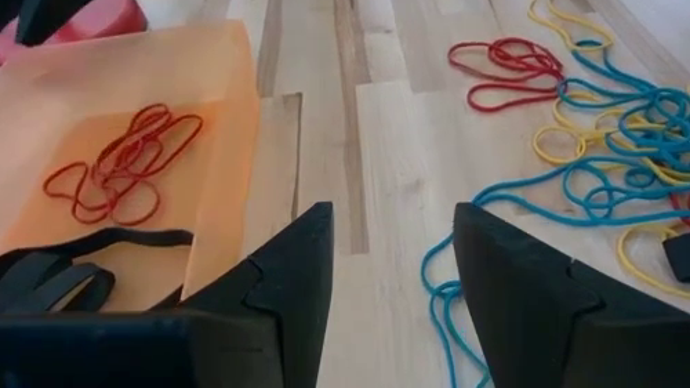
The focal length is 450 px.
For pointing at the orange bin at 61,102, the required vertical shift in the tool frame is down.
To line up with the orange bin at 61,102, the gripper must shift left.
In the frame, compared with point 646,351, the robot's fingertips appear higher.
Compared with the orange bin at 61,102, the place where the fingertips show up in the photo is lower.
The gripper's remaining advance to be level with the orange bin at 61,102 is 258 millimeters.
